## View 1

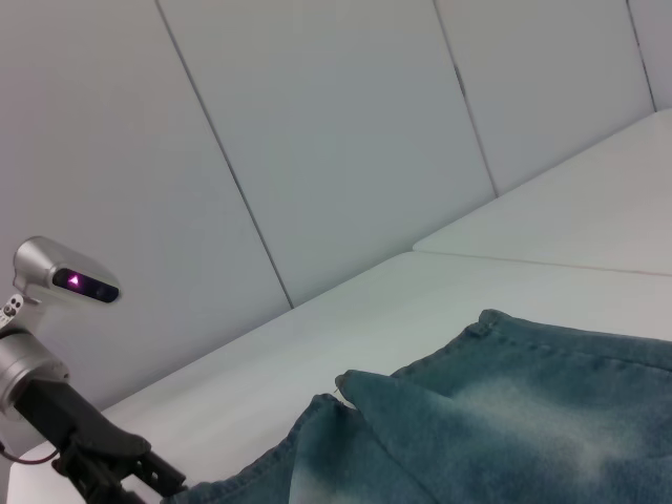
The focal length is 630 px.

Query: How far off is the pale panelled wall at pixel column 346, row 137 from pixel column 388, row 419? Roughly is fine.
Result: Straight line: 54 centimeters.
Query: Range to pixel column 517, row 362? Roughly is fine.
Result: Close to 51 centimeters.
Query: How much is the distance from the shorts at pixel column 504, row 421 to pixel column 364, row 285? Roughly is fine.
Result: ~47 centimeters
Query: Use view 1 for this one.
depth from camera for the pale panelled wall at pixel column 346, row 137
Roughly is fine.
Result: Approximately 91 centimeters.
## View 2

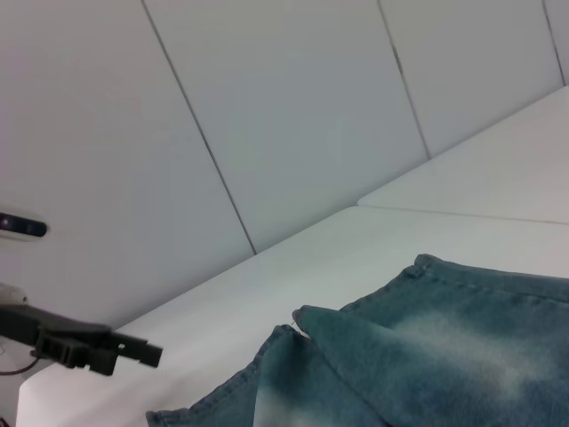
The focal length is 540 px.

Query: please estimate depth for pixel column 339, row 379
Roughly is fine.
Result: About 43 centimeters from the camera.
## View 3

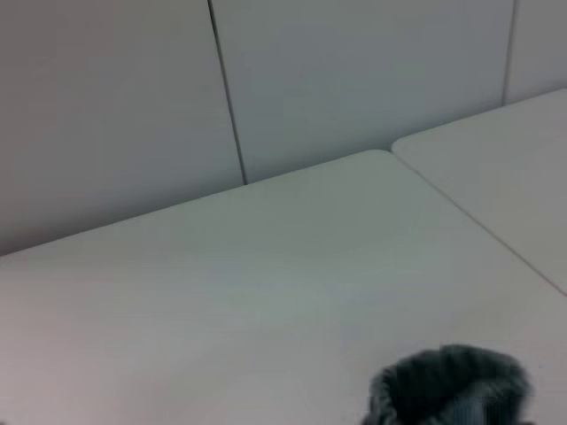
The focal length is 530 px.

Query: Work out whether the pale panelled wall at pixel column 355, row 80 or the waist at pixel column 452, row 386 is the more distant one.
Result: The pale panelled wall, by depth.
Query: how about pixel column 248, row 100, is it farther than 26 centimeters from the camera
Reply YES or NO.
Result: YES
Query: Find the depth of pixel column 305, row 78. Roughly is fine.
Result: 64 centimeters or so.
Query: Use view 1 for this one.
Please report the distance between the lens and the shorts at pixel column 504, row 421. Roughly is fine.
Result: Around 42 centimeters.
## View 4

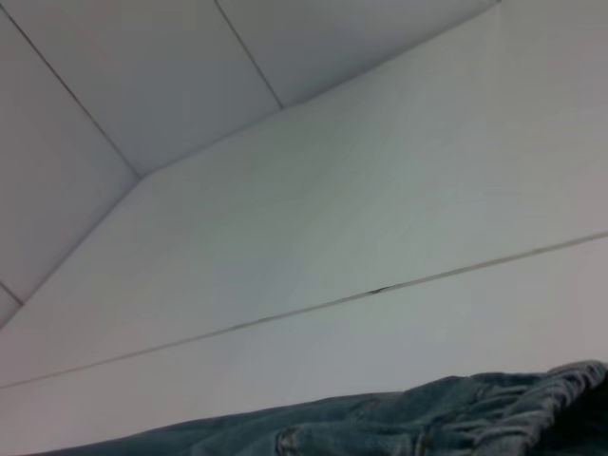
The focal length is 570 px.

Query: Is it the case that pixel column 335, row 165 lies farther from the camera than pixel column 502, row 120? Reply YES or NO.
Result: YES
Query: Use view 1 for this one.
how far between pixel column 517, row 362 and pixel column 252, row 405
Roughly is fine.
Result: Best guess: 27 centimeters.
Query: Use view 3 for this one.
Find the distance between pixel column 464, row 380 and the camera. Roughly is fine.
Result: Roughly 39 centimeters from the viewpoint.
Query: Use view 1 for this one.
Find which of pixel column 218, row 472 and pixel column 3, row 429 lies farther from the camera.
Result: Pixel column 3, row 429 sits farther back.
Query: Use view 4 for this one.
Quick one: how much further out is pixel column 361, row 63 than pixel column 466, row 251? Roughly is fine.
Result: I'd say 50 centimeters.
